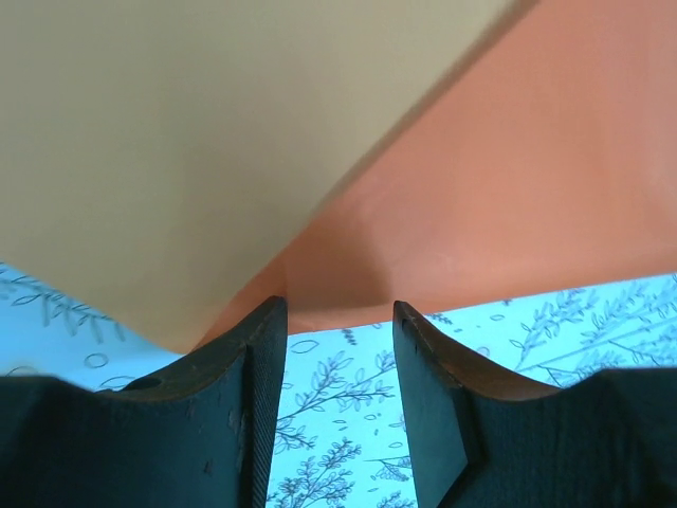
point (158,166) observed depth: 0.126 metres
range to point (222,54): 0.120 metres
point (657,217) or point (428,149) farther away: Point (657,217)
point (634,110)/point (193,240) farther from lens: Point (634,110)
sensor-to-point (483,76) distance: 0.144 metres
